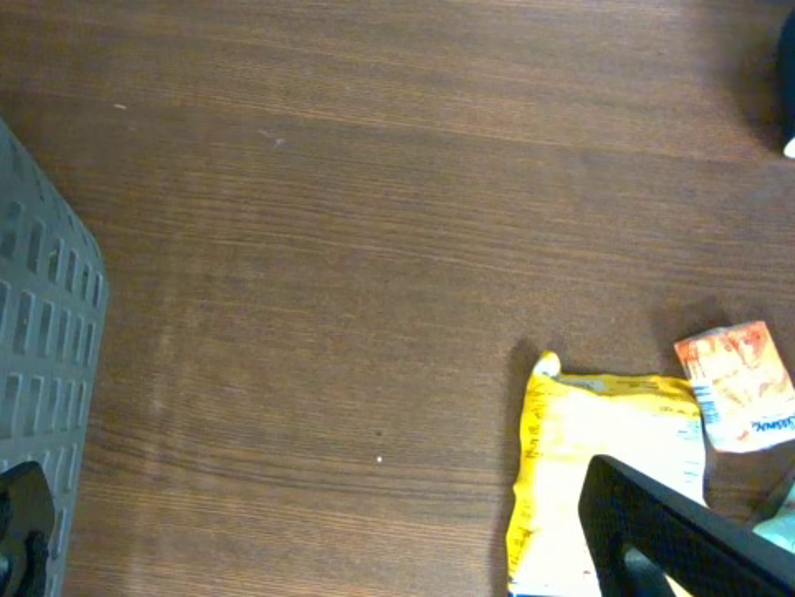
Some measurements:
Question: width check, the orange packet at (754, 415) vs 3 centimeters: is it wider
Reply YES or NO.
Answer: YES

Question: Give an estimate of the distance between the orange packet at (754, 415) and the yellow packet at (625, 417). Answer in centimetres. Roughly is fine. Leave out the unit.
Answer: 8

